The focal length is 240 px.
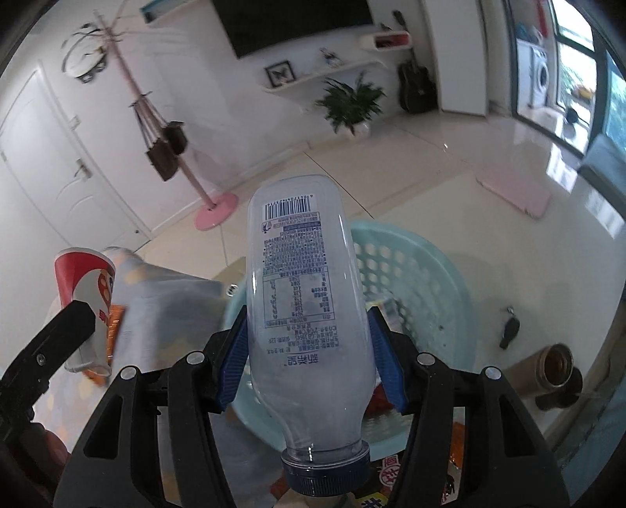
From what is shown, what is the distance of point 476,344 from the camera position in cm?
16.2

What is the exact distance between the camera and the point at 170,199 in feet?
5.442

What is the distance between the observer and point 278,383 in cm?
8.3

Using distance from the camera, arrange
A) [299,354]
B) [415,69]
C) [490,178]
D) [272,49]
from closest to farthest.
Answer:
[299,354], [490,178], [272,49], [415,69]

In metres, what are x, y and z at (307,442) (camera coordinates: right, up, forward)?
(-0.002, -0.078, 0.078)

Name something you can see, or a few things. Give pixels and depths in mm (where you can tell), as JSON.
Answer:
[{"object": "clear plastic bottle", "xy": [305, 309]}, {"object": "light blue plastic basket", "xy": [426, 274], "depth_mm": 250}, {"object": "blue cap", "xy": [326, 475]}, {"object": "metal flask", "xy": [557, 362]}, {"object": "cup", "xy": [84, 281]}]

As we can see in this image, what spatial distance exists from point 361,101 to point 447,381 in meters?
1.693

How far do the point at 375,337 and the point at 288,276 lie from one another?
44 millimetres

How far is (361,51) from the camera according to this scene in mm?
1355

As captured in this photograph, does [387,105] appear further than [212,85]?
Yes

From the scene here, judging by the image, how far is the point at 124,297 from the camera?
0.761ft

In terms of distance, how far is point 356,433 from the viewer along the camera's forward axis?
0.264 feet

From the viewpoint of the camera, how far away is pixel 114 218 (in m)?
1.520

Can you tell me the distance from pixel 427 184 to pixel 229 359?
1.414m

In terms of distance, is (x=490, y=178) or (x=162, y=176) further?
(x=162, y=176)

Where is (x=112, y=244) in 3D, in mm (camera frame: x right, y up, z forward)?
(-1856, 87, 1662)

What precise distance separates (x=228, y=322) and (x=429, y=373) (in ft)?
0.782

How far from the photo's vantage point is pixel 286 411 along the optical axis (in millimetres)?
81
